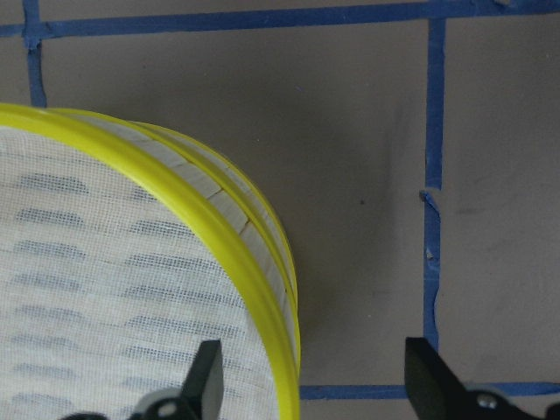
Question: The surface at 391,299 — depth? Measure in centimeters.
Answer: 25.7 cm

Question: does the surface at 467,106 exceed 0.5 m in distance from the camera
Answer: no

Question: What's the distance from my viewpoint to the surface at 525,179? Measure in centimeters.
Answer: 24.2 cm

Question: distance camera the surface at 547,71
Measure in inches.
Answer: 9.1 in

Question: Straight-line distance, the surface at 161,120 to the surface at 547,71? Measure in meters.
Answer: 0.227 m

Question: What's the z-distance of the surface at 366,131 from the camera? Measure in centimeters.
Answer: 24.1 cm

